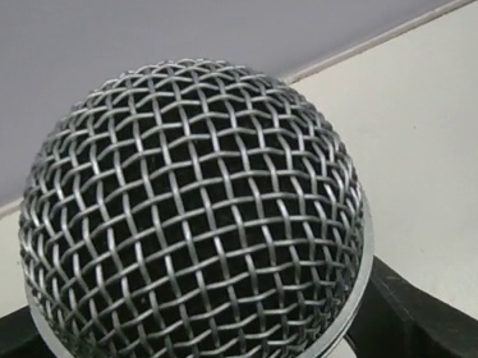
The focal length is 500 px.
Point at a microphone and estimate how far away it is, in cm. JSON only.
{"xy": [196, 241], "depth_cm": 7.3}
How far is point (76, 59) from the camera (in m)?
0.473
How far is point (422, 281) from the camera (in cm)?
51.1
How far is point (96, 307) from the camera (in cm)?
7.4
